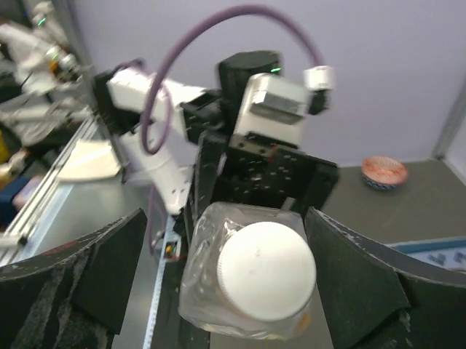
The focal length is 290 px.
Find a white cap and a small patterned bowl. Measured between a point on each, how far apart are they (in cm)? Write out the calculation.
White cap: pixel (266, 268), depth: about 11.3 cm
Small patterned bowl: pixel (384, 174), depth: about 80.6 cm
Difference across the image: about 41.9 cm
Depth difference = 80.6 - 11.3 = 69.3 cm
Straight-line distance = sqrt(difference across the image^2 + depth difference^2) = sqrt(41.9^2 + 69.3^2) = 81.0 cm
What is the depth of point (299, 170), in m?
0.257
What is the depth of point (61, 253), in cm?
8.7
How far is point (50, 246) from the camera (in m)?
0.743
